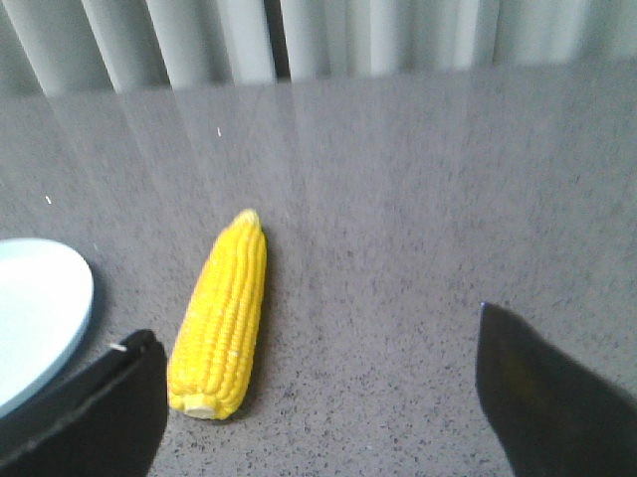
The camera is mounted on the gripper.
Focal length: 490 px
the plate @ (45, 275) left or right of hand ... left
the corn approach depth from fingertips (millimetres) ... 152
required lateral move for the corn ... left
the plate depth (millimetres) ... 419
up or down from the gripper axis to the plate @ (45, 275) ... down
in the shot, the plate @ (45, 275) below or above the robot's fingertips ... above
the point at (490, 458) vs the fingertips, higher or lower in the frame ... lower
